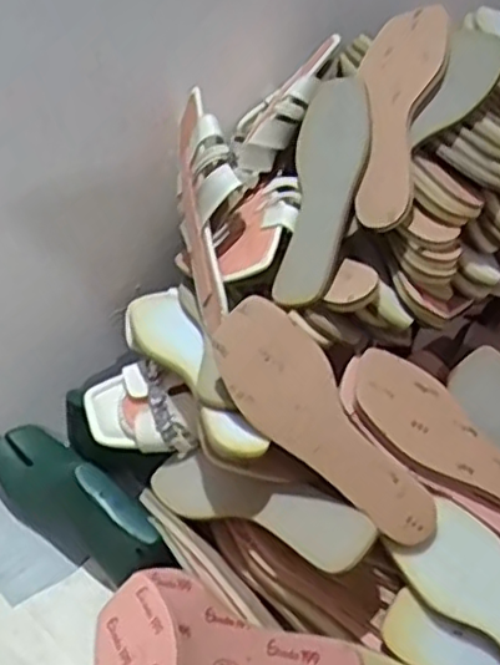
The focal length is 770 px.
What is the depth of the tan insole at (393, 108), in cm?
71.2
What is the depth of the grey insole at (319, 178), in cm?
71.2
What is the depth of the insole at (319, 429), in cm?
64.9
